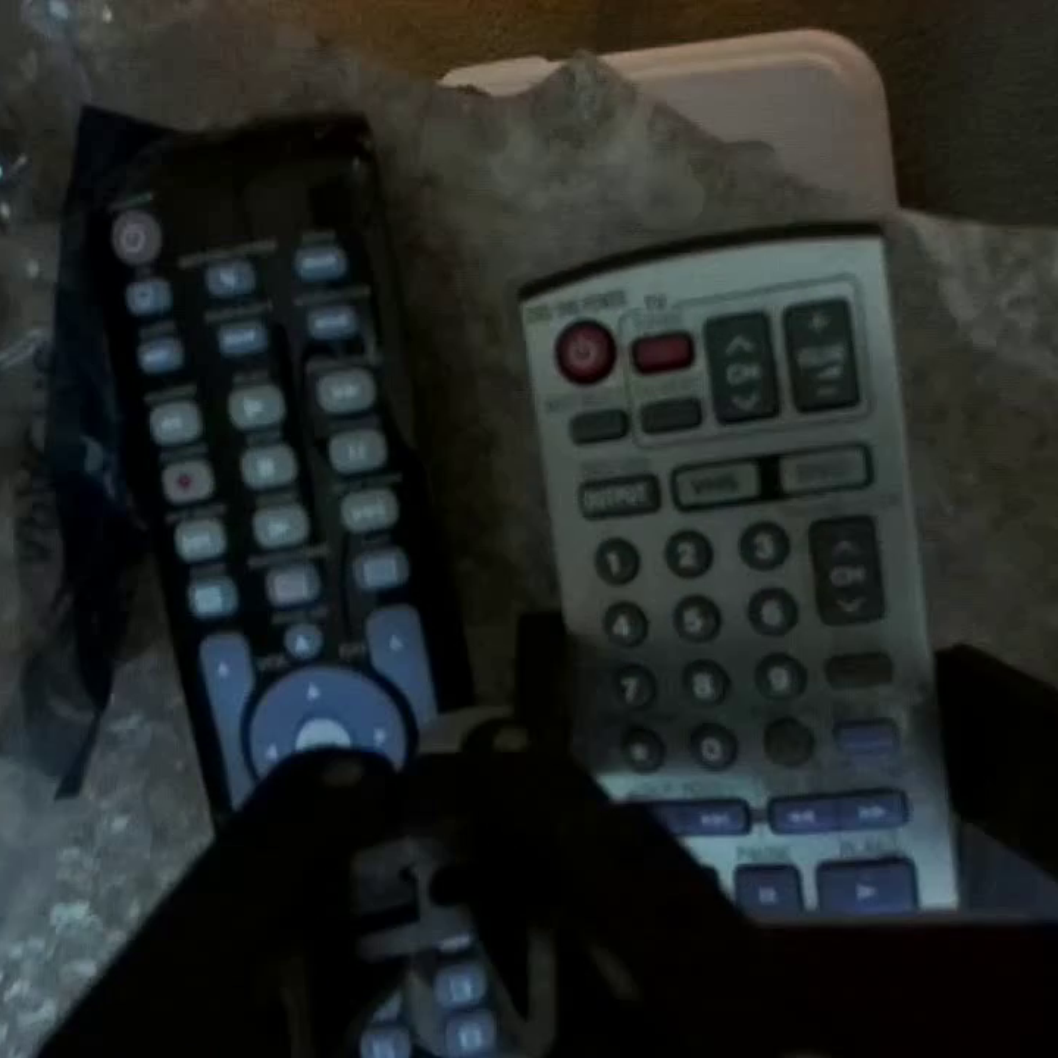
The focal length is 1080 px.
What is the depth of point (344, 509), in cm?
16.7
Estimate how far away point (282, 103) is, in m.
0.184
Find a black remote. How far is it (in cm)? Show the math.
Pixel: (238, 254)
Endpoints: (131, 490), (411, 438)
Span in the image = sqrt((411 - 131)^2 + (490 - 438)^2) = 285 px
Real span ≈ 4.6 cm
Depth = focal length * real span / span in the image = 1080 * 4.6 / 285 = 17.4 cm
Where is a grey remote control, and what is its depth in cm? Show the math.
Pixel: (716, 391)
Endpoints: (562, 605), (918, 562)
Span in the image = sqrt((918 - 562)^2 + (605 - 562)^2) = 359 px
Real span ≈ 5.0 cm
Depth = focal length * real span / span in the image = 1080 * 5.0 / 359 = 15.0 cm
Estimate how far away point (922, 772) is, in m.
0.149
